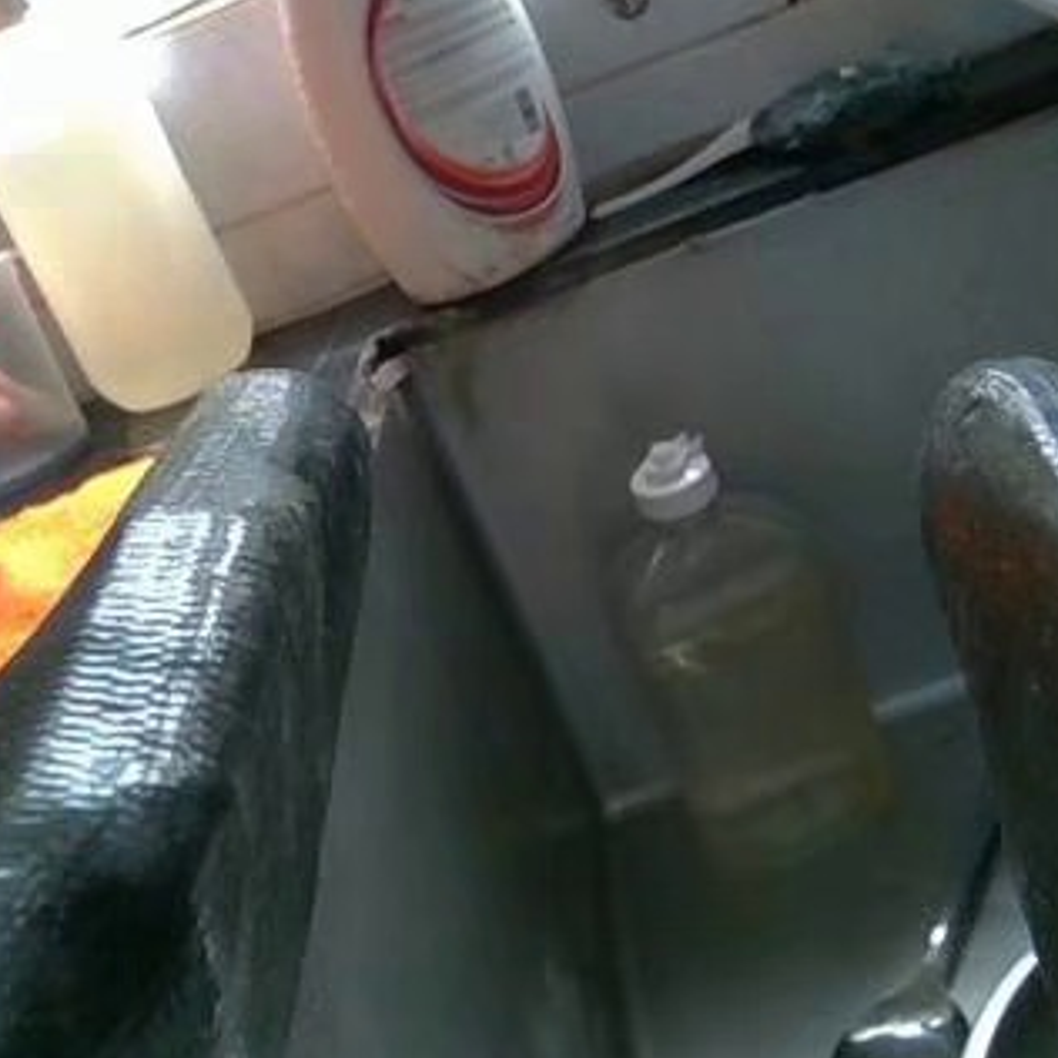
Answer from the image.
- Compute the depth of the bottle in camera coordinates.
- Its depth is about 469 mm.
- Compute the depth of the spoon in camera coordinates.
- Its depth is about 400 mm.
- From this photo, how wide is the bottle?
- Looks like 74 mm.
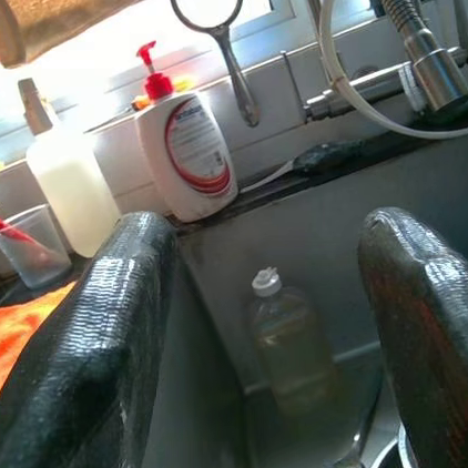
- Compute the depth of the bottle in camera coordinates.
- Its depth is about 459 mm.
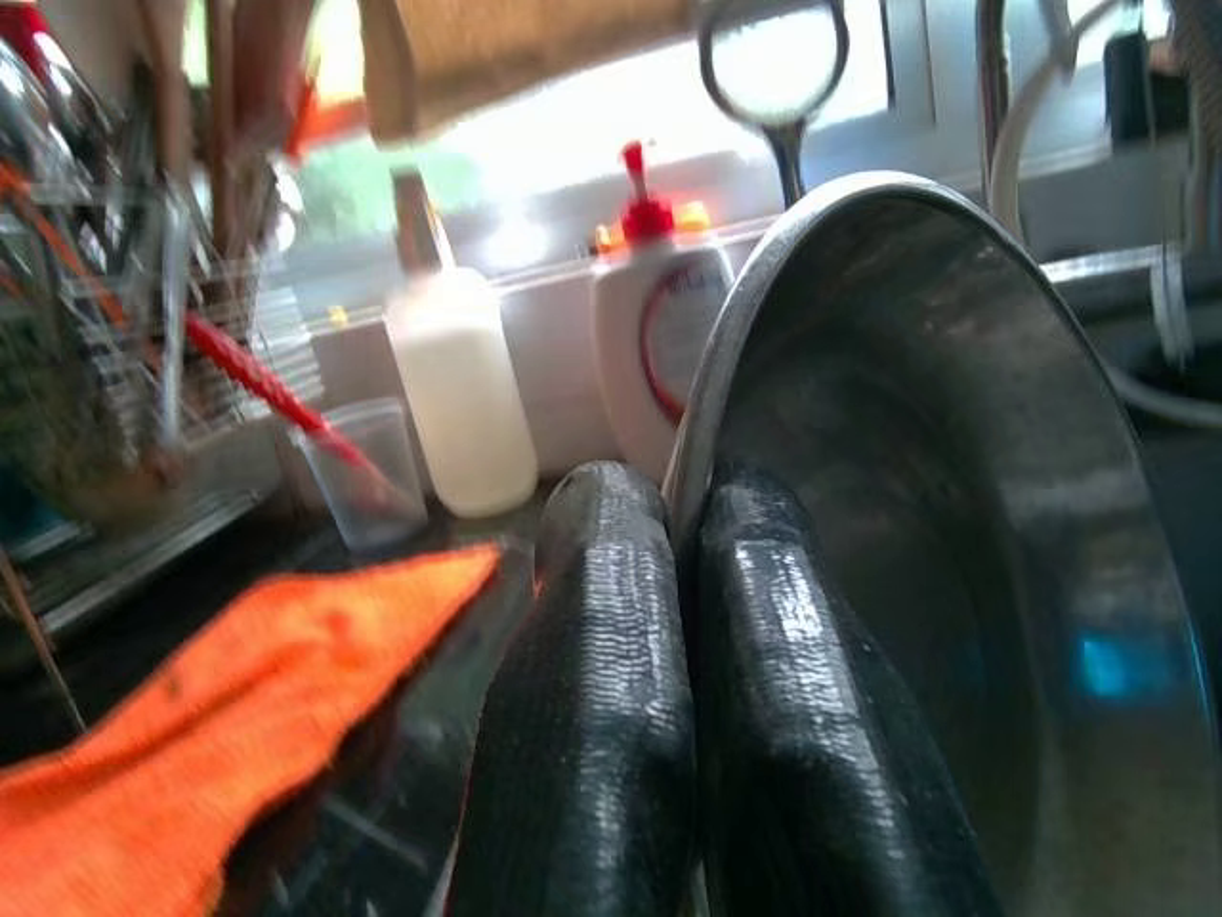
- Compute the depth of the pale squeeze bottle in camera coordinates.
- Its depth is about 457 mm.
